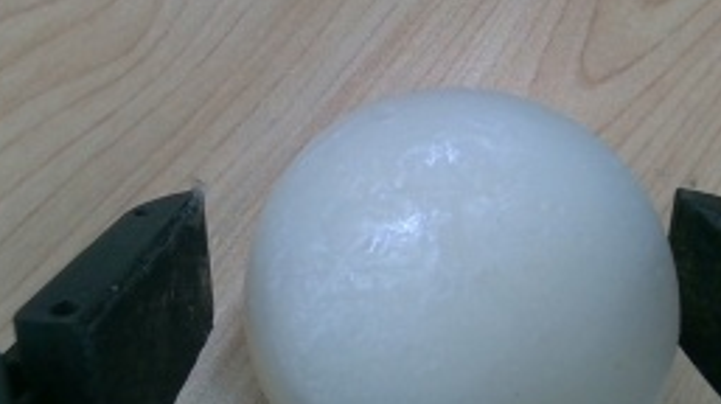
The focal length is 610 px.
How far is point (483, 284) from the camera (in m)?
0.070
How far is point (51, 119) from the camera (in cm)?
13.8
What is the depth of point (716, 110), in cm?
13.3
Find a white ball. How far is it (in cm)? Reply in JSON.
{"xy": [461, 312], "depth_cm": 6.9}
